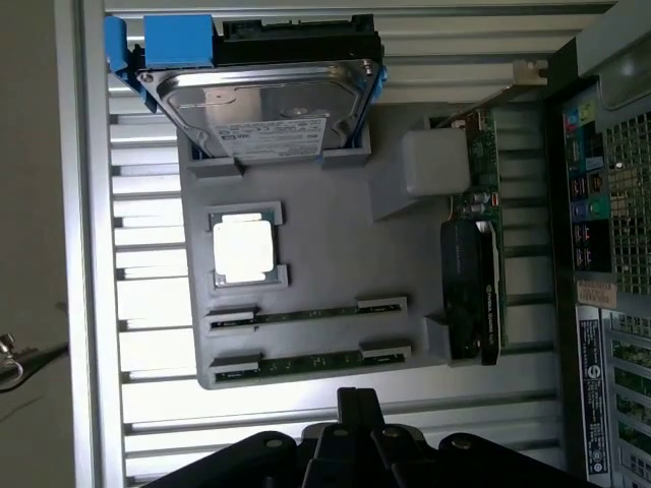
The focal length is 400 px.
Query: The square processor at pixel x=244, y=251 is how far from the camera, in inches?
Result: 12 in
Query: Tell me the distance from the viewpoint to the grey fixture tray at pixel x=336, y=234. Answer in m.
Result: 0.31 m
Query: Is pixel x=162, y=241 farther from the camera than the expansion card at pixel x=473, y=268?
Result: yes
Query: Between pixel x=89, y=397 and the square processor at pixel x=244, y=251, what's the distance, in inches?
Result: 6 in
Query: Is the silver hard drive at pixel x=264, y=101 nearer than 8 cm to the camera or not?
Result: no
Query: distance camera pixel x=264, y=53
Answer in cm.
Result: 16 cm
